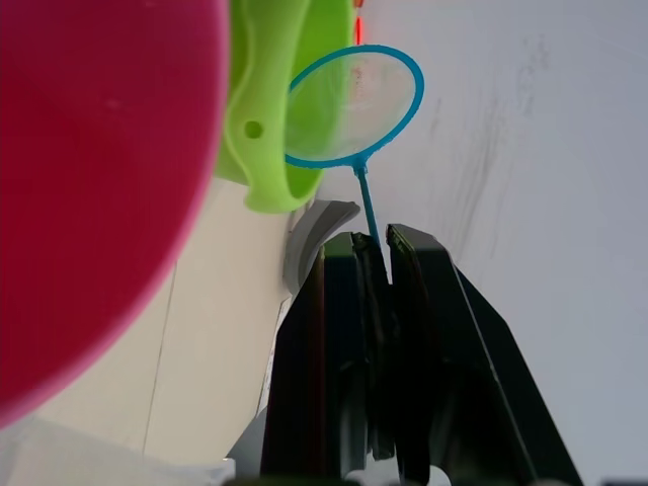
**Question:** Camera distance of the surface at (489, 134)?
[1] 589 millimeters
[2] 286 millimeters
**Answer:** [1]

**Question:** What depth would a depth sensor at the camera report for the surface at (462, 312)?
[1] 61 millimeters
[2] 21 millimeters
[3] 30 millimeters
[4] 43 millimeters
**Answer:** [1]

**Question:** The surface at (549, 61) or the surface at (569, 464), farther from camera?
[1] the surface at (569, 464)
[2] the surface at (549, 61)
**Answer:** [2]

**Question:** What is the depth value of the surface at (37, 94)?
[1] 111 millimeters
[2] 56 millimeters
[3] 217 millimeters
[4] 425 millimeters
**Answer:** [1]

